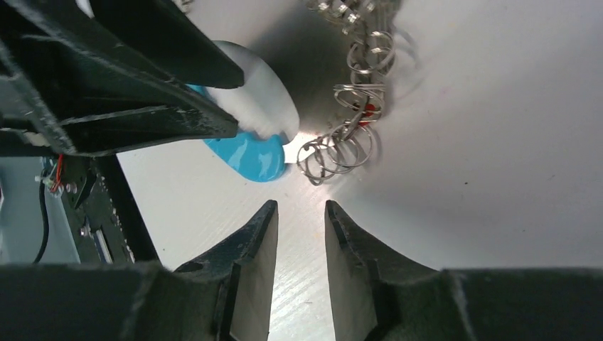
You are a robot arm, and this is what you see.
Estimate depth: the turquoise segment seen at (254, 156). Give it in centimeters. Reply in plain English.
The turquoise segment seen at (254, 156) sits 19.2 centimetres from the camera.

To grasp the turquoise segment seen at (254, 156), what opening width is needed? Give it in centimeters. Reply in plain English.
The true width of the turquoise segment seen at (254, 156) is 2.8 centimetres.

